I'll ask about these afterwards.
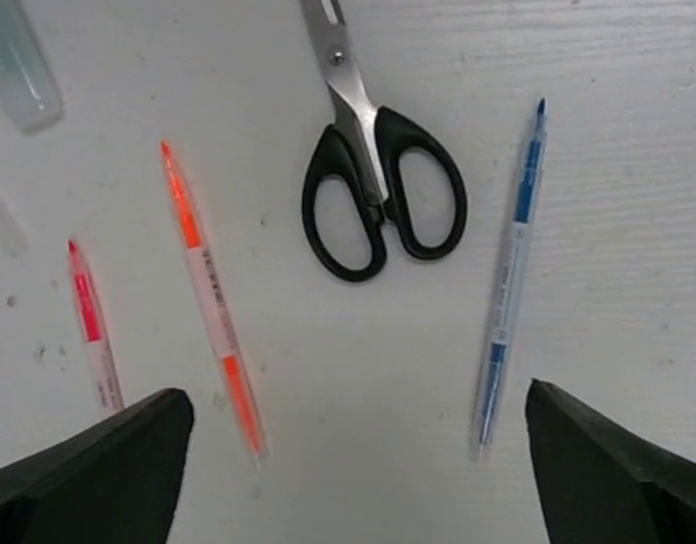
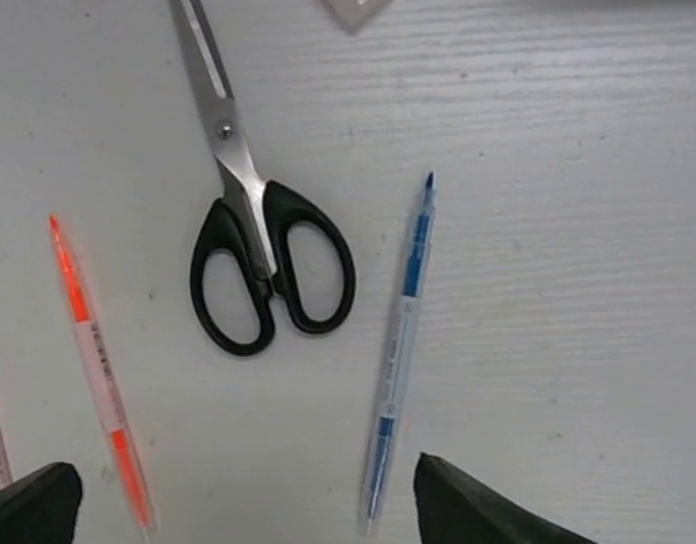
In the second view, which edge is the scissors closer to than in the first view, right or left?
left
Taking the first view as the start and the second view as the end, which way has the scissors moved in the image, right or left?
left
